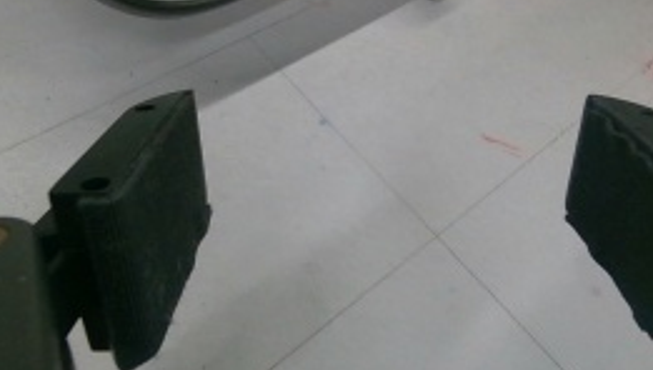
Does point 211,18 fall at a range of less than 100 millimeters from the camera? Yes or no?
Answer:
No
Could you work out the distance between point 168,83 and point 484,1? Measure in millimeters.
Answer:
Around 122 millimeters
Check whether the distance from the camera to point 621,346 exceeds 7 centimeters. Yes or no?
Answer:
Yes
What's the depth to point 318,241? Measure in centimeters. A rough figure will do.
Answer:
Around 15 centimeters
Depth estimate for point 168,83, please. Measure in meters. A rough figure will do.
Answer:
Around 0.17 meters
